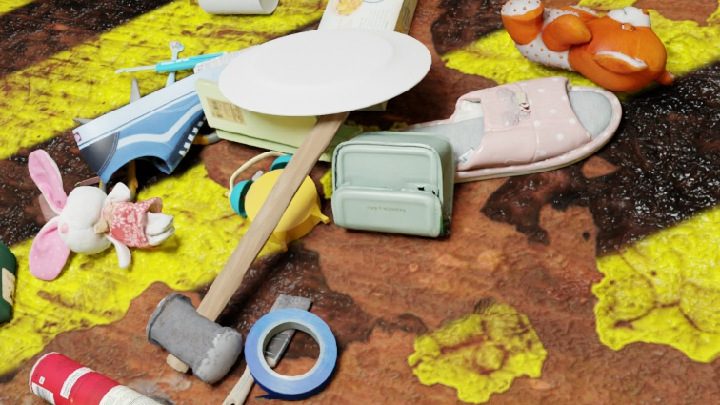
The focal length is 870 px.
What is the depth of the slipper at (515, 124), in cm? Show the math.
Edge pixels: (409, 130), (613, 93)
True size parallel to the image plane ≈ 22.9 cm
Size in the image = sqrt((613 - 409)^2 + (130 - 93)^2) = 207 px
Distance = focal length * true size / size in the image = 870 * 22.9 / 207 = 96.2 cm
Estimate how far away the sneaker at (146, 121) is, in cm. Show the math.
Edge pixels: (87, 164), (203, 112)
True size parallel to the image plane ≈ 16.0 cm
Size in the image = sqrt((203 - 87)^2 + (164 - 112)^2) = 127 px
Distance = focal length * true size / size in the image = 870 * 16.0 / 127 = 109.6 cm
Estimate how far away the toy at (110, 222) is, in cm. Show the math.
Edge pixels: (39, 231), (175, 231)
True size parallel to the image plane ≈ 16.0 cm
Size in the image = 175 - 39 = 136 px
Distance = focal length * true size / size in the image = 870 * 16.0 / 136 = 102.4 cm
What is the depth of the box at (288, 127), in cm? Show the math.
Edge pixels: (198, 76), (348, 139)
True size parallel to the image plane ≈ 19.2 cm
Size in the image = sqrt((348 - 198)^2 + (139 - 76)^2) = 163 px
Distance = focal length * true size / size in the image = 870 * 19.2 / 163 = 102.5 cm
